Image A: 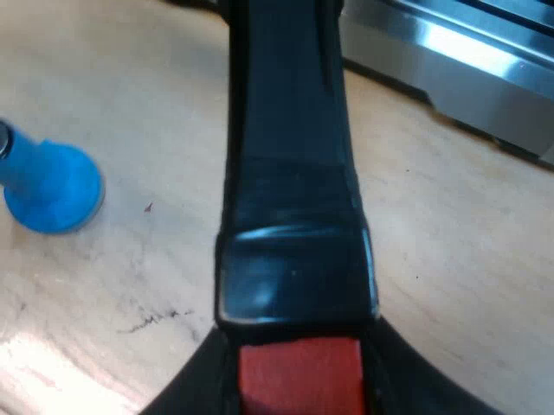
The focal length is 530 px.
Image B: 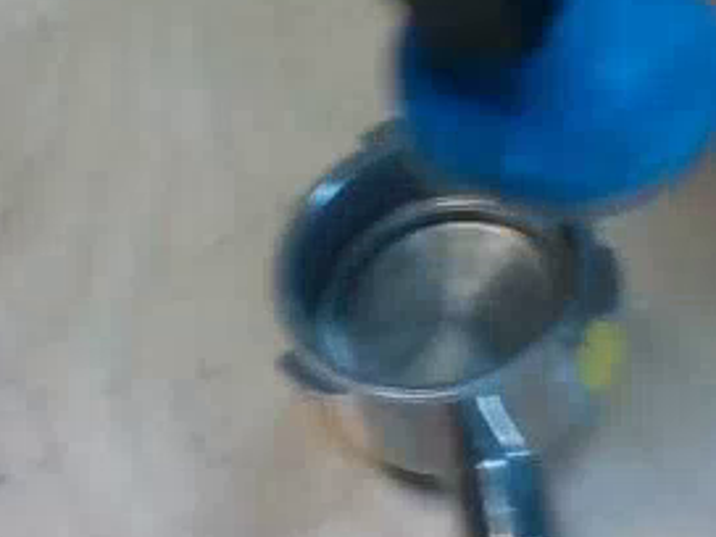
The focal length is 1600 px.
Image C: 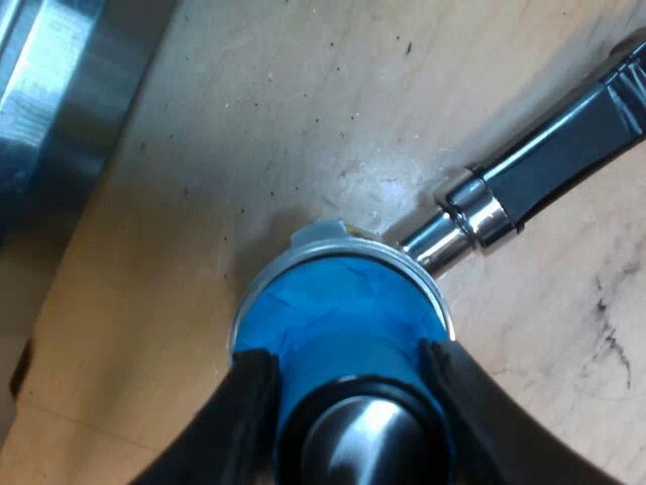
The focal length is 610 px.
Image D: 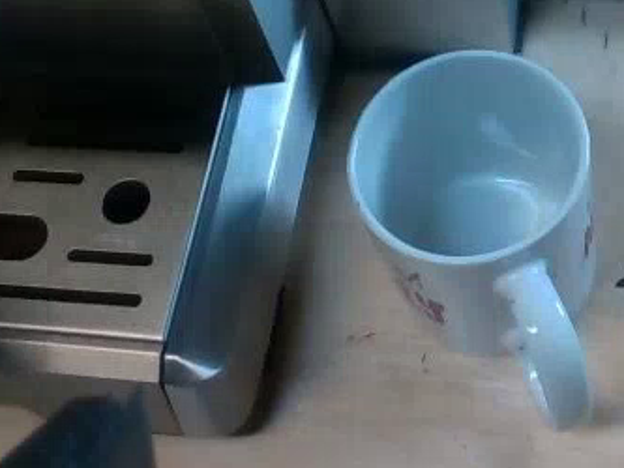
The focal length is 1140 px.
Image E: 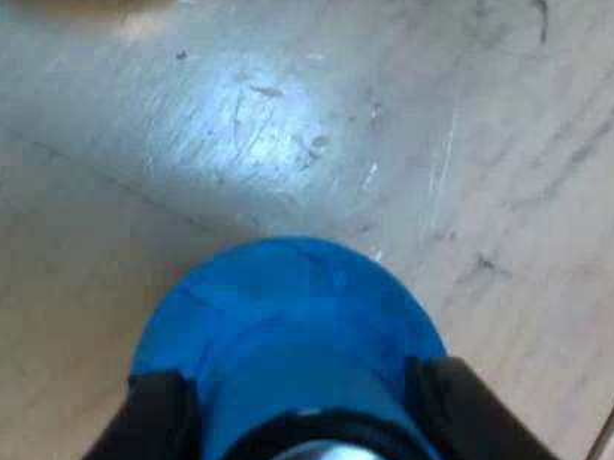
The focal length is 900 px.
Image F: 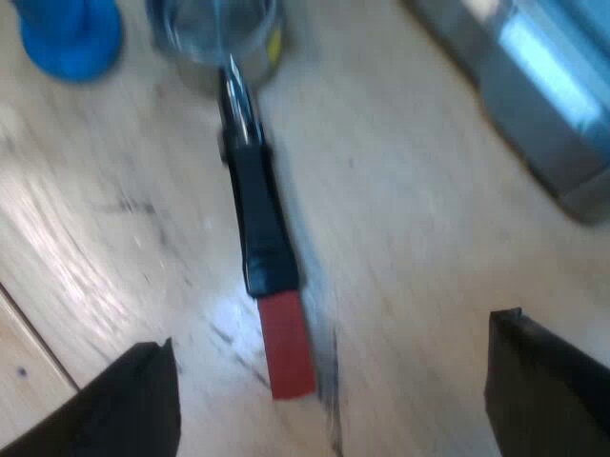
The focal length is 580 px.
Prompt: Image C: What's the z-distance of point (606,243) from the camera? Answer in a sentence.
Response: I'd estimate 20.4 cm.

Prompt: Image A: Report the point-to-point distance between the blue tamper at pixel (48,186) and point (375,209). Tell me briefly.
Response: Somewhere around 16.5 cm.

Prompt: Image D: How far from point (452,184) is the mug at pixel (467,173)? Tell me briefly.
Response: 0.8 cm or so.

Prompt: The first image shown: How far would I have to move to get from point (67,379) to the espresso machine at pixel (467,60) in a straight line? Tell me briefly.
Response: 24.7 cm or so.

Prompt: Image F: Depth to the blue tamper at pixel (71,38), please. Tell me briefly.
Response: Maybe 27.9 cm.

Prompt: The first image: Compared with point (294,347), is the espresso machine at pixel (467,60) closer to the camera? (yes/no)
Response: No.

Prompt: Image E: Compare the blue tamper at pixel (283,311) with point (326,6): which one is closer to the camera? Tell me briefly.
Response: Should be the blue tamper at pixel (283,311).

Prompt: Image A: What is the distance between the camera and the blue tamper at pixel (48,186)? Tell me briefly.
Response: About 25.9 cm from the camera.

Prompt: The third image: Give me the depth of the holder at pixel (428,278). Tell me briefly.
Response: 15.4 cm, roughly.

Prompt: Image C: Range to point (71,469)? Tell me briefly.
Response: 19.3 cm or so.

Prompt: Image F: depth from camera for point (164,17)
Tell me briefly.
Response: Looks like 28.2 cm.

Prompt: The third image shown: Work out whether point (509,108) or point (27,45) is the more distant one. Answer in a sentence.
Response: That's point (509,108).

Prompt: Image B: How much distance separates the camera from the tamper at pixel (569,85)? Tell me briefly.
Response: Roughly 22.1 cm from the viewpoint.

